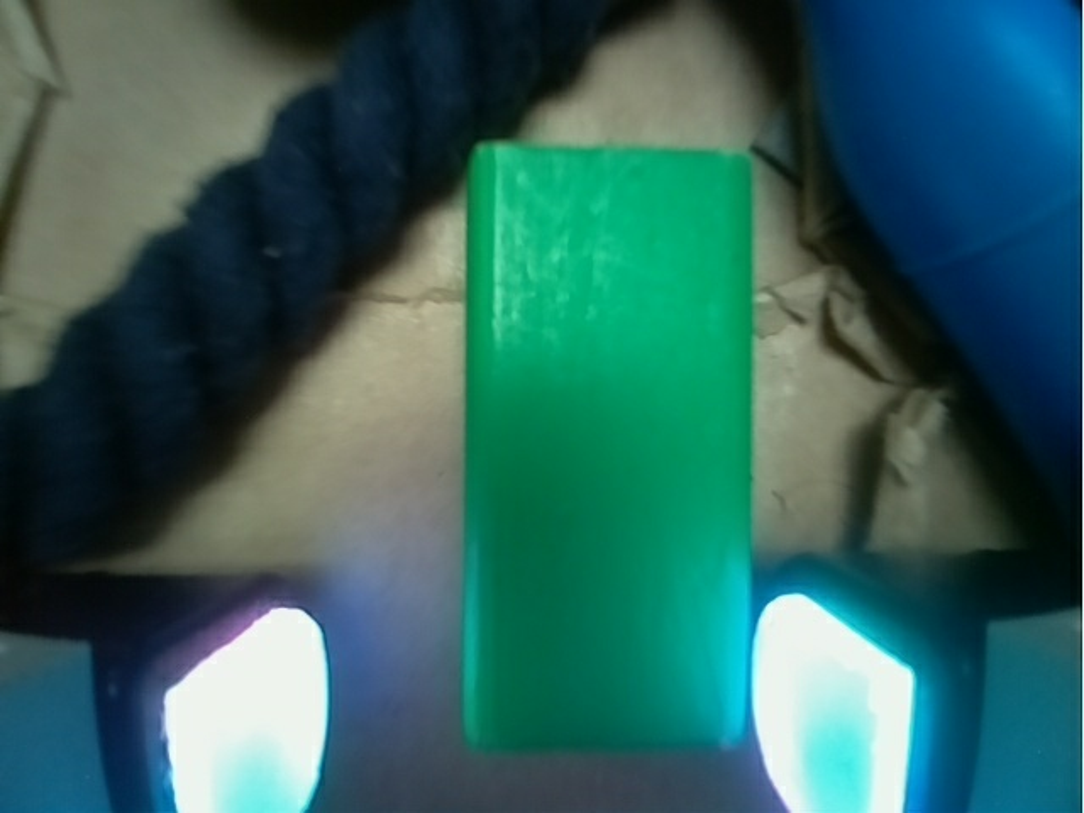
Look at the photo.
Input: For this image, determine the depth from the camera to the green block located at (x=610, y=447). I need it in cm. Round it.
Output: The green block located at (x=610, y=447) sits about 6 cm away.
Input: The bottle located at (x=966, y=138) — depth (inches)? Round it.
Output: It's roughly 2 in from the lens.
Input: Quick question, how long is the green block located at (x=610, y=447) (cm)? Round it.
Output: Estimated 6 cm.
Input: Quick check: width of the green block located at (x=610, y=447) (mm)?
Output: 29 mm wide.
